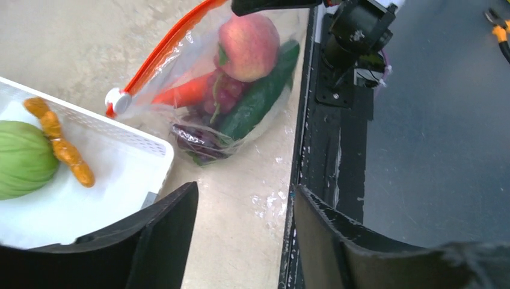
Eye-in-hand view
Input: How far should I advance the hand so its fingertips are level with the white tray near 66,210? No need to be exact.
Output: 0.09 metres
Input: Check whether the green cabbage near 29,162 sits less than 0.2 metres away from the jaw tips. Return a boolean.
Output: false
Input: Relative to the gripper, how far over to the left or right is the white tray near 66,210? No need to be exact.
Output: 0.27 metres to the left
